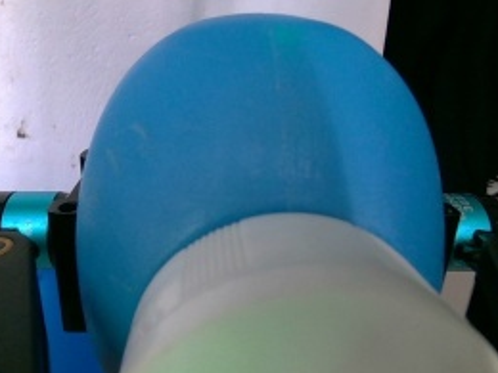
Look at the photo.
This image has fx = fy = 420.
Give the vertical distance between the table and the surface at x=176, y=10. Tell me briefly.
Its height is 0.0cm.

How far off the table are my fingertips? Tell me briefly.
The drop is 19.3cm.

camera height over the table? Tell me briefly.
It's 29.9cm up.

